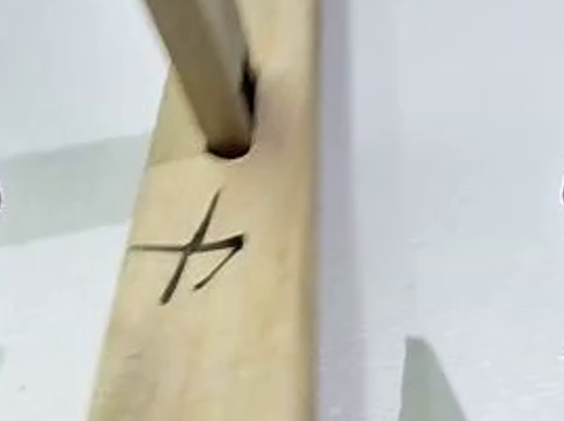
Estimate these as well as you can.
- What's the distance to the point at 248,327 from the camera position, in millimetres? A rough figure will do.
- 115 mm.
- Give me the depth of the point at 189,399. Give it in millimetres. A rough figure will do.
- 108 mm.
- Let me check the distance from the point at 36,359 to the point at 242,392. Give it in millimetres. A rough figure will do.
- 52 mm.
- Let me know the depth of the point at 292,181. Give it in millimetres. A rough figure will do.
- 133 mm.
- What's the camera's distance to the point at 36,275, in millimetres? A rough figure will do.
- 146 mm.
